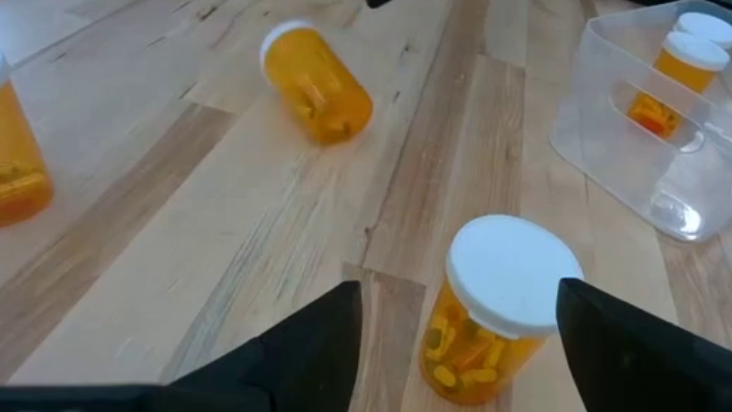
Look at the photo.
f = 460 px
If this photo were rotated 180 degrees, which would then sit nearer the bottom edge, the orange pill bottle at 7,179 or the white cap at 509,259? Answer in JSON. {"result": "the orange pill bottle"}
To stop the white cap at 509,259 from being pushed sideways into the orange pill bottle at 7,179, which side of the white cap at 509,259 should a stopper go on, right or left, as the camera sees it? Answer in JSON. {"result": "left"}
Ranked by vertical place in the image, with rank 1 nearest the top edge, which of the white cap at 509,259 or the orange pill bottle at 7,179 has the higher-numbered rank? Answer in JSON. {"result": "the white cap"}
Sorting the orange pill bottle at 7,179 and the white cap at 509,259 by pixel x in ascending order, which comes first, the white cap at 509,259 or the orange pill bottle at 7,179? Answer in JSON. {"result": "the orange pill bottle"}
